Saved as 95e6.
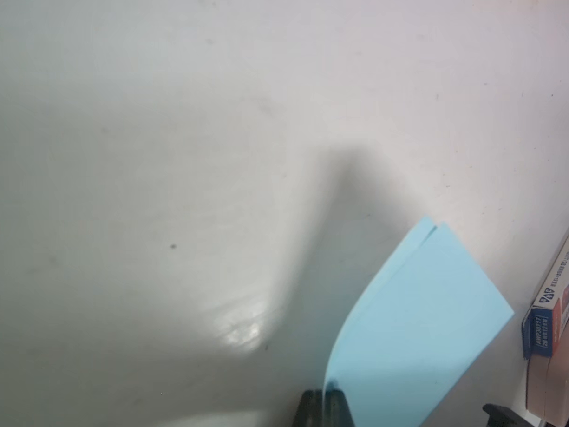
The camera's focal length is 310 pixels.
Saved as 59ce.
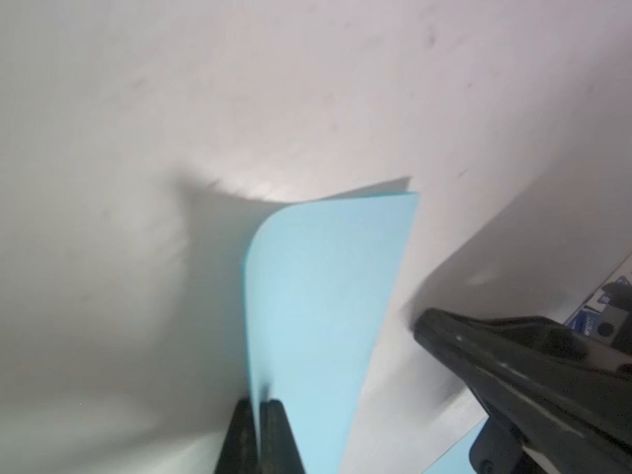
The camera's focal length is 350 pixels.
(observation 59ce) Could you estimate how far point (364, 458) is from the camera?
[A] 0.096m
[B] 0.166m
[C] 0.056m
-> [B] 0.166m
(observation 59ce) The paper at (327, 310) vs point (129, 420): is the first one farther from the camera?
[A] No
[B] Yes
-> [B] Yes
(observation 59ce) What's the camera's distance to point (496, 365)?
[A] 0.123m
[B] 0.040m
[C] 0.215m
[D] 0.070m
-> [A] 0.123m
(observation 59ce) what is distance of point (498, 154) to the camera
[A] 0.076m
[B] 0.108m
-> [B] 0.108m
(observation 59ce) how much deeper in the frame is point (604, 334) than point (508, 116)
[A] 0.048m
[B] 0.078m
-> [B] 0.078m
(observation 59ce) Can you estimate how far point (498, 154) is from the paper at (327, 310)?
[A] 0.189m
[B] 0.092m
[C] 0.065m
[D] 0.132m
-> [C] 0.065m
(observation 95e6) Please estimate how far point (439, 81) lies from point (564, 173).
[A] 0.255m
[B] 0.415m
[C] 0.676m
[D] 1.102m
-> [A] 0.255m
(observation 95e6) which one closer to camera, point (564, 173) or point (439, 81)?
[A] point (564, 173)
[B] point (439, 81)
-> [B] point (439, 81)
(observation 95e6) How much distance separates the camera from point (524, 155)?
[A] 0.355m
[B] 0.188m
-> [B] 0.188m
